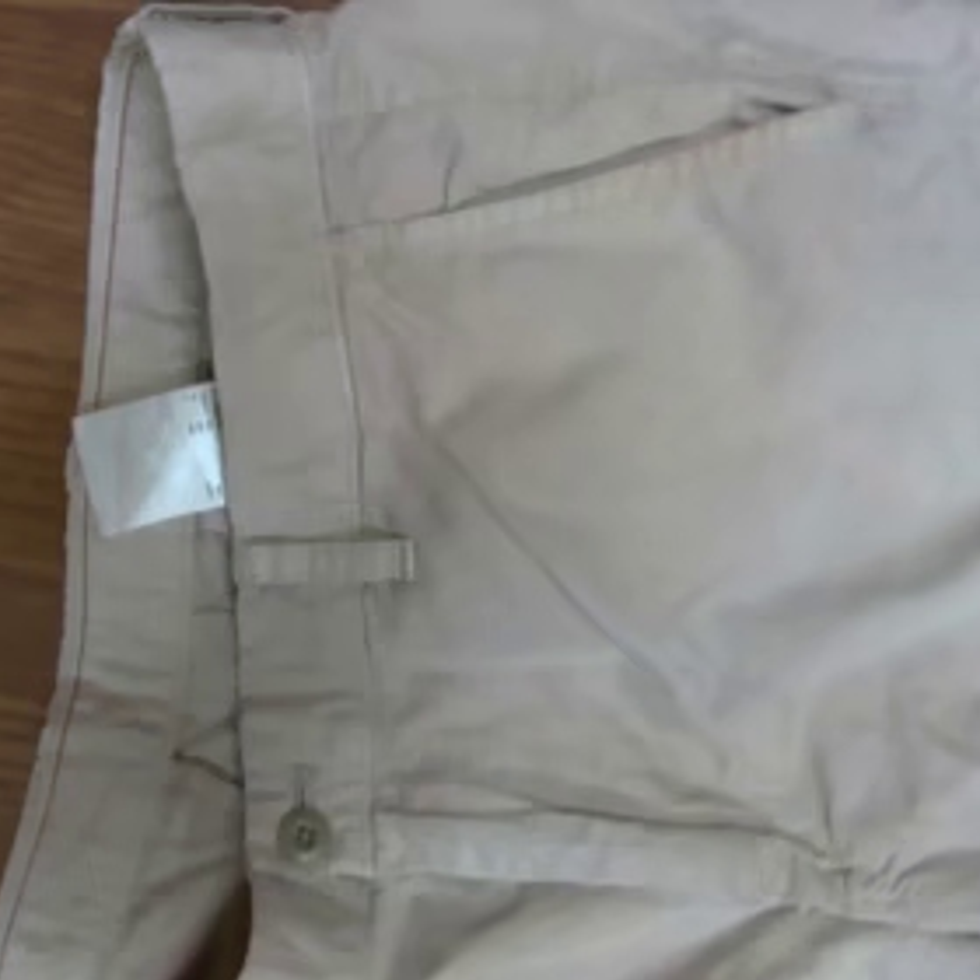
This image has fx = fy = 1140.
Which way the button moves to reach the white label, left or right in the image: left.
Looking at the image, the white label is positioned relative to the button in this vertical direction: up.
